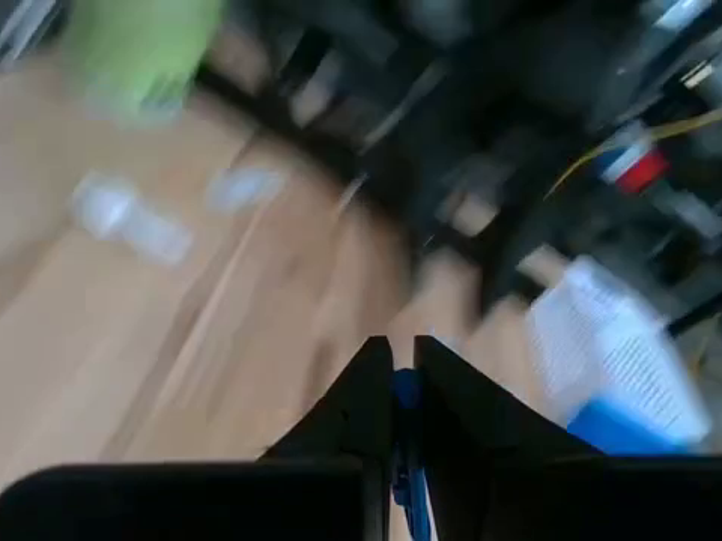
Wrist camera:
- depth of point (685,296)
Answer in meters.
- 3.530 meters
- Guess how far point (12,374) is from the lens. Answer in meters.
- 0.248 meters
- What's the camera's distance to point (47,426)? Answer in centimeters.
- 24.2 centimeters
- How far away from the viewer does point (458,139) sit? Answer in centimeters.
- 27.5 centimeters
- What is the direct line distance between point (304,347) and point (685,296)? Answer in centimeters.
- 396.6 centimeters
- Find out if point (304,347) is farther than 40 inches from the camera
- no
